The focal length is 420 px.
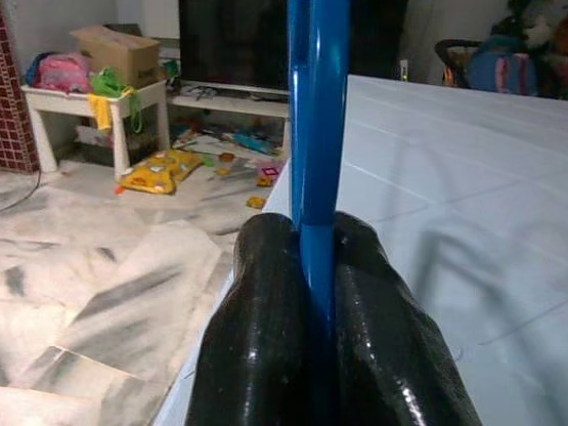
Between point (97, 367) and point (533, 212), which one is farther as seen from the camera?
point (97, 367)

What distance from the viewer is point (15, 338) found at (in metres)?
1.026

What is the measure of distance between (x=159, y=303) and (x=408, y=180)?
0.976 metres

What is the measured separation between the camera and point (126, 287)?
1.216 m

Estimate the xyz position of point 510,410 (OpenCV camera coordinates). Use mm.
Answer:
(87, 76, 159)

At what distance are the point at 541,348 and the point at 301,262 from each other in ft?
0.562

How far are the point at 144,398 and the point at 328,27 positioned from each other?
39.38 inches

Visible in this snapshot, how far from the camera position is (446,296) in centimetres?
21.8

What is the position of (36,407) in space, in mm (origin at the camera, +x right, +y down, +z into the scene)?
(-529, 415, 879)

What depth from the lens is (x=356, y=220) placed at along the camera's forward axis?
0.286 feet

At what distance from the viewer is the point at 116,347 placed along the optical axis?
1.025 meters

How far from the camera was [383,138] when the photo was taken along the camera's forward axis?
1.479ft

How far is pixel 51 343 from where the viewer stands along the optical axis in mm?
1020

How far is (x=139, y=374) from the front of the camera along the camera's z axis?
37.94 inches

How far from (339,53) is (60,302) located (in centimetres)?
127.1

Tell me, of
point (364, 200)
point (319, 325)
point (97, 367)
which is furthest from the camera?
point (97, 367)

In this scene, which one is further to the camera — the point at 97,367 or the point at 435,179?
the point at 97,367

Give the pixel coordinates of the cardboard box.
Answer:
[116, 53]
